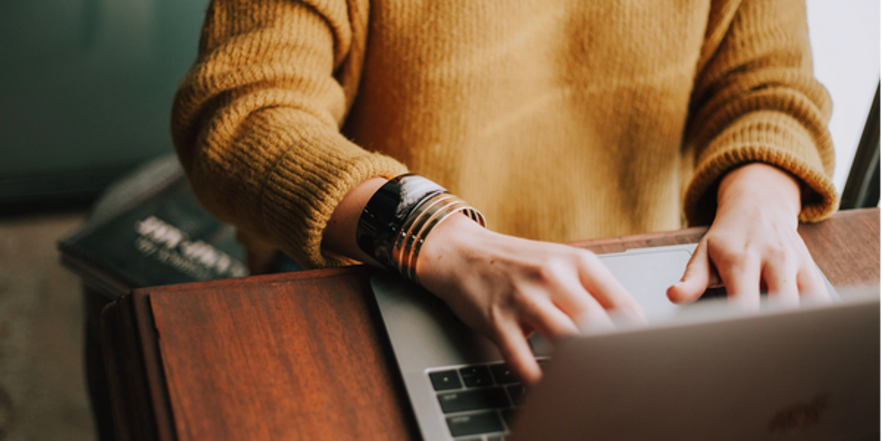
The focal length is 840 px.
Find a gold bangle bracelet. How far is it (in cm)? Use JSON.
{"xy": [415, 227], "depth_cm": 50.7}
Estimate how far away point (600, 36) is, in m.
0.710
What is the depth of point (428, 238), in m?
0.506
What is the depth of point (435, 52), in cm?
66.0
